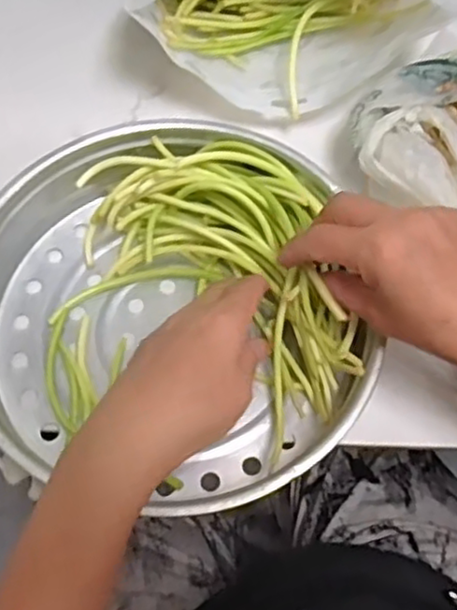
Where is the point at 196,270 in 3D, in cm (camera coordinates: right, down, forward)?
(-2.2, -2.4, 47.3)

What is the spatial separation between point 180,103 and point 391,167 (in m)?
0.195

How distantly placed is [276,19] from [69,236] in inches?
10.45

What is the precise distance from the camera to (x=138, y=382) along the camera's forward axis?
12.64 inches

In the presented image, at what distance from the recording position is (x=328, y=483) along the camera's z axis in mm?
632

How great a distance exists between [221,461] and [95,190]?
8.55 inches

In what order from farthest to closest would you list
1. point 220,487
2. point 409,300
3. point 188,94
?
point 188,94, point 220,487, point 409,300

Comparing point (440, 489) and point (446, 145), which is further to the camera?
point (440, 489)

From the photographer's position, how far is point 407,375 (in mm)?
462

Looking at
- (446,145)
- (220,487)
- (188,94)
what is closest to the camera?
(220,487)

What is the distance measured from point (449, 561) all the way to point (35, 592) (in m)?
0.373

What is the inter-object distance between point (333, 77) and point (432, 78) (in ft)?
0.258

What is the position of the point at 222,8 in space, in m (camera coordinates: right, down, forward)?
(-0.005, -0.253, 0.565)

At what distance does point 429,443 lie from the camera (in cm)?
43.3

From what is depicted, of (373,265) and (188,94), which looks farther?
(188,94)

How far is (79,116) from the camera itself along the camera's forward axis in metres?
0.560

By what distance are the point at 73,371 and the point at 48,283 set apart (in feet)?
0.242

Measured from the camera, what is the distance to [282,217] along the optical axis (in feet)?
1.430

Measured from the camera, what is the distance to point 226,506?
354 mm

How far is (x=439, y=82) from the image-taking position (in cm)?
52.6

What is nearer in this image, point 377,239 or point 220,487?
point 377,239

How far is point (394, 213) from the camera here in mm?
349

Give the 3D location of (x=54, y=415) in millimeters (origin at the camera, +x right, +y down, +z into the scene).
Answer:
(-111, 70, 433)
